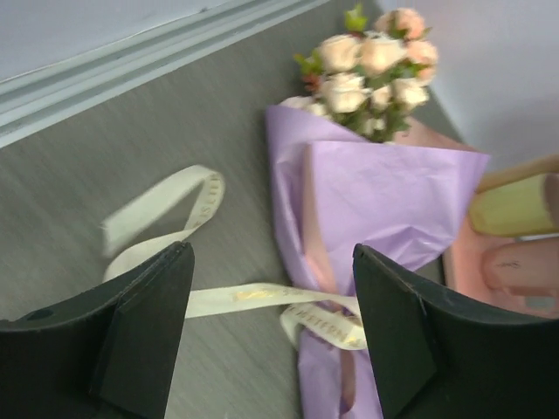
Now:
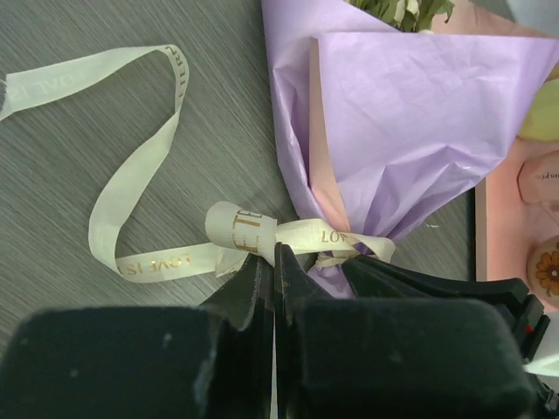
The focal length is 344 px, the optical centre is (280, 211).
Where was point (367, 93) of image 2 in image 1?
[346, 186]
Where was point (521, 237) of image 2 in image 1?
hidden
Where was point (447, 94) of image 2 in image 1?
[407, 187]
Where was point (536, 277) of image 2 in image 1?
hidden
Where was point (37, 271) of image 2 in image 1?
hidden
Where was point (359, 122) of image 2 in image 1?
[340, 208]
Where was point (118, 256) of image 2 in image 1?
hidden
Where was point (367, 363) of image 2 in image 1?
on the gripper
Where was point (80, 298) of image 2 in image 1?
hidden
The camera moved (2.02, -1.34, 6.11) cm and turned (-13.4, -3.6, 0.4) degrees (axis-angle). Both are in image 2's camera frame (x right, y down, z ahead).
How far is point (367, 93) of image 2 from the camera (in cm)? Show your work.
In image 1: (346, 186)
Lens distortion: small
With the camera's turn undone = (346, 186) rotated by (13.4, 3.6, -0.4) degrees = (372, 101)
Shift in y = 101 − 93 = 8 px, too small to triangulate
Depth by eye ≈ 27.4 cm
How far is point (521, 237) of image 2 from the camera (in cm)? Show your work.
In image 1: hidden, so can't triangulate
Depth by eye ≈ 45.2 cm
